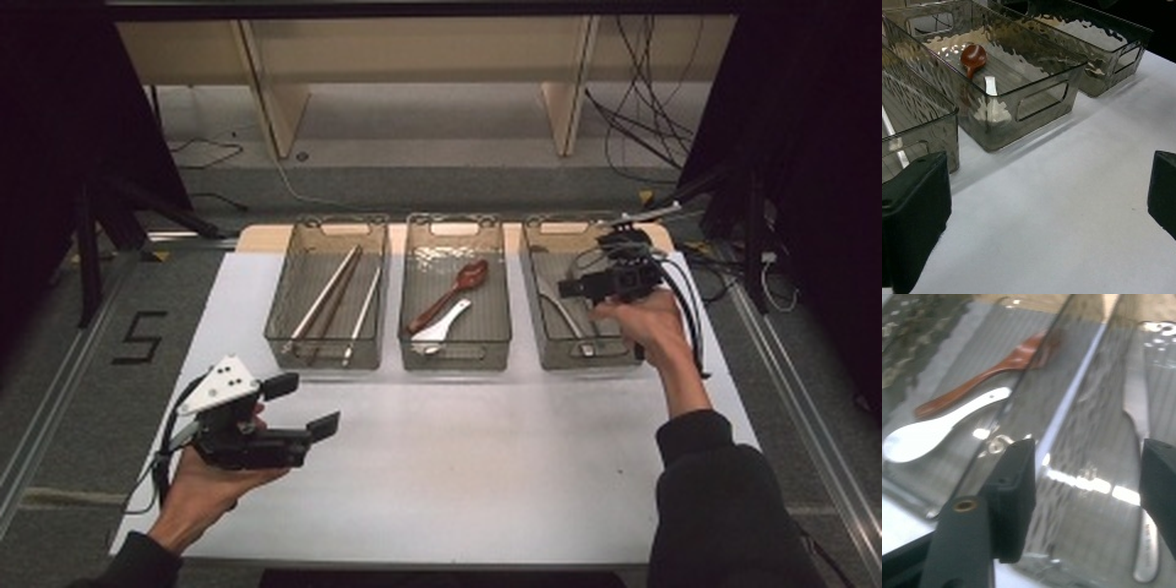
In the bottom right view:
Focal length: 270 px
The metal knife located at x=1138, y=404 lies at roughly 0.23m from the camera.
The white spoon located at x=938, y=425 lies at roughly 0.28m from the camera.
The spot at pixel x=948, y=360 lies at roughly 0.33m from the camera.
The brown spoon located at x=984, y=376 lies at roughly 0.29m from the camera.
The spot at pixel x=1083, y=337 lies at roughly 0.25m from the camera.
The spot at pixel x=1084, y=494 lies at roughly 0.22m from the camera.
